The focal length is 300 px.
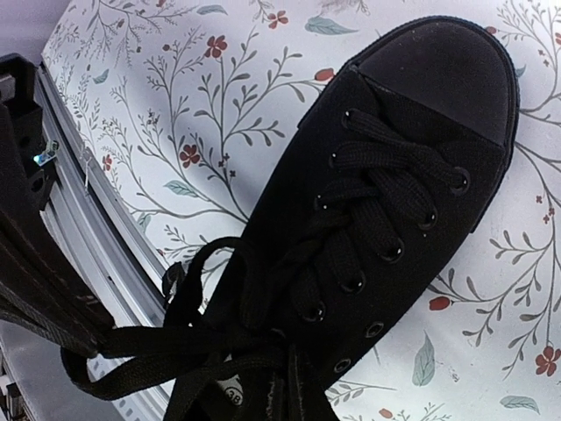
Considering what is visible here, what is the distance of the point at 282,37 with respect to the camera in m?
0.162

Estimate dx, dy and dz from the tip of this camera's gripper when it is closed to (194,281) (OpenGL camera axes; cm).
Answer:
(-3.4, 2.5, -1.4)

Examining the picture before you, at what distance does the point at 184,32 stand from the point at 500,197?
23.2 centimetres

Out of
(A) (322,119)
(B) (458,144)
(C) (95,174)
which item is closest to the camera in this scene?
(B) (458,144)

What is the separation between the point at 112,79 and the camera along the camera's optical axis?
22.2 centimetres

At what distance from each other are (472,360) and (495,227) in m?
0.069

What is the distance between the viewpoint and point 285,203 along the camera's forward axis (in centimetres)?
12.3

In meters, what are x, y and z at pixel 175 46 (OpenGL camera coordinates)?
(-0.081, 0.123, -0.194)

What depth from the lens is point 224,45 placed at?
177 millimetres

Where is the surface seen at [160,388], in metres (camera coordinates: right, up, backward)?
(-0.095, -0.141, -0.191)

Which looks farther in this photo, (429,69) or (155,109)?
(155,109)

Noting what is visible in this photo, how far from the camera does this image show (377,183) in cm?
9.6

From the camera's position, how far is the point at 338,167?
0.108 m

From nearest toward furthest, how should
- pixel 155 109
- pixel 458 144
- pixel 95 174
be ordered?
pixel 458 144, pixel 155 109, pixel 95 174

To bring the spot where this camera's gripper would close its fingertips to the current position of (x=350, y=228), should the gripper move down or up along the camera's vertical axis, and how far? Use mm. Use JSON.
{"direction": "up", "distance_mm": 46}

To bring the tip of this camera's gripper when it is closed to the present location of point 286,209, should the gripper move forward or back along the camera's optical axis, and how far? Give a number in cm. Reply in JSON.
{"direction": "forward", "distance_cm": 2.9}

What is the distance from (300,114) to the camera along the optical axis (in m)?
0.156

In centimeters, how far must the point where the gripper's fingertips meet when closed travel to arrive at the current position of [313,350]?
1.1

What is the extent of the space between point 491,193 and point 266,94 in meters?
0.127

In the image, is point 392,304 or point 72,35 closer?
point 392,304

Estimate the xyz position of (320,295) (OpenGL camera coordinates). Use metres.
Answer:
(0.013, -0.029, -0.098)

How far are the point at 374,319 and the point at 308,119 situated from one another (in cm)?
8.4

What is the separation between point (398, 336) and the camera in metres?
0.133

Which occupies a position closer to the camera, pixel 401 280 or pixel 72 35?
pixel 401 280

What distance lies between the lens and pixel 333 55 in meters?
0.150

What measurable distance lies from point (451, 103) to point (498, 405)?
0.514ft

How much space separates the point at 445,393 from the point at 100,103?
1.102 feet
